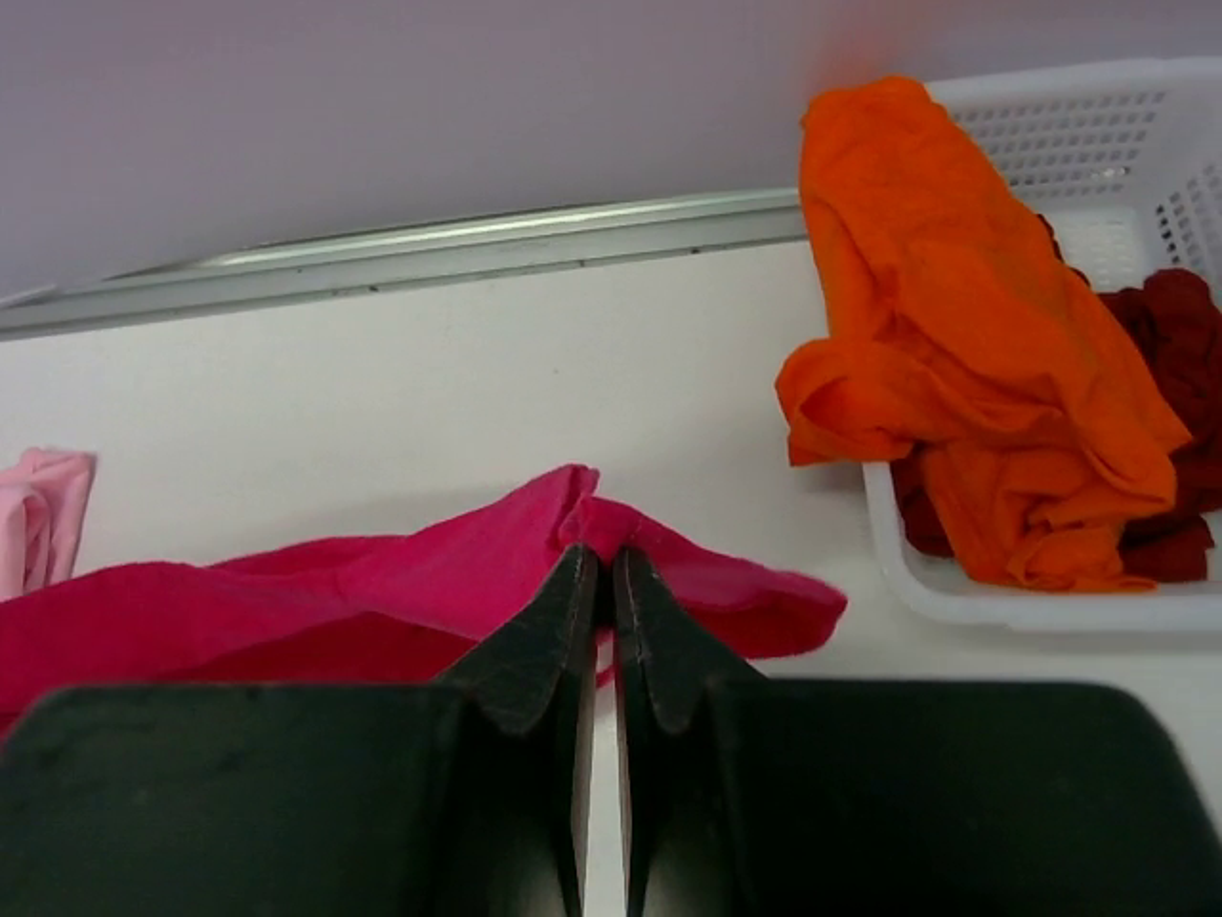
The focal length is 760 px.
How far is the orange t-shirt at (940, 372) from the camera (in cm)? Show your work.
Physical span ≈ 29.8 cm
Edge pixels: (800, 188), (1106, 591)
Apparent span = sqrt((1106 - 800)^2 + (591 - 188)^2) = 506 px
Depth = focal length * physical span / apparent span = 760 * 29.8 / 506 = 44.8 cm
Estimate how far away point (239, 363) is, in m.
0.642
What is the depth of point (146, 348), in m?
0.665
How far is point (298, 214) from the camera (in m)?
0.623
